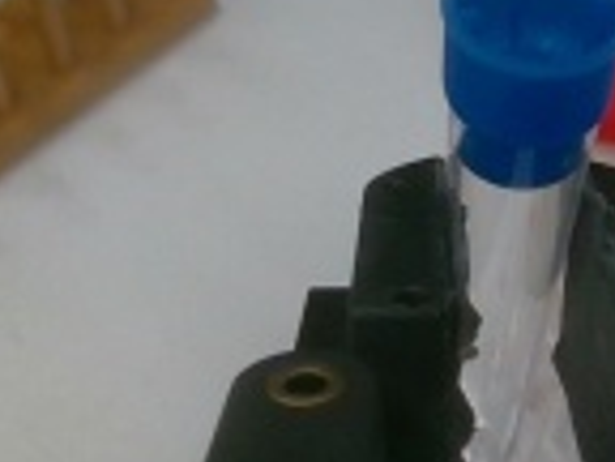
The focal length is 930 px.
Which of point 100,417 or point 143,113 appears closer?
point 100,417

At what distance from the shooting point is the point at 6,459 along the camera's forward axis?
287 millimetres

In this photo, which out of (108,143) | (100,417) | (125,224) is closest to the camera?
(100,417)

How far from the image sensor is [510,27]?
2.53 inches

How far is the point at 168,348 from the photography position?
30.8 cm

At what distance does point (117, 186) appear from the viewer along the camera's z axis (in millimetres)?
353

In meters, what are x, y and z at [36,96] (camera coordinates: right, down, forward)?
(-0.101, -0.051, 0.363)

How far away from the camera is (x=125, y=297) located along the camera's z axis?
32.1cm

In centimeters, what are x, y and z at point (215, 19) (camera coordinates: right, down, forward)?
(-3.9, -9.3, 41.1)

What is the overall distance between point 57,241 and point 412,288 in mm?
276

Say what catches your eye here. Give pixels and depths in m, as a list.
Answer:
- blue-capped tube (535, 211): 0.076 m

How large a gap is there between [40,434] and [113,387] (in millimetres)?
24

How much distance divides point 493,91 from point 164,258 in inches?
10.86

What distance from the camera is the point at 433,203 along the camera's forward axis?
0.093 m

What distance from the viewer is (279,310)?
0.314 m

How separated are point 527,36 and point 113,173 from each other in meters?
0.306

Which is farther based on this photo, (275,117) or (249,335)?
(275,117)

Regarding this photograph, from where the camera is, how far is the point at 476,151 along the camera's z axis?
7.1 cm
